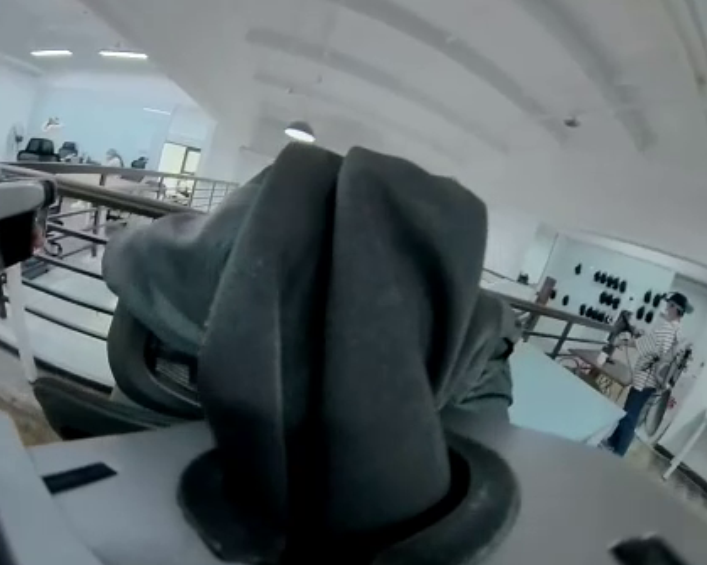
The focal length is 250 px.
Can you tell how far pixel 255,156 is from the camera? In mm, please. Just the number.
7037

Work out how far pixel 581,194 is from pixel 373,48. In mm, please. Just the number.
4027

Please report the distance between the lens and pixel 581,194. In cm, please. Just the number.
320.7

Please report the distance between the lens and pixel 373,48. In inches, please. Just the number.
109.5

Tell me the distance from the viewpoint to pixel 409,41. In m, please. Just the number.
2.445

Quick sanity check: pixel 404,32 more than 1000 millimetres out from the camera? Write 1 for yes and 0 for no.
1

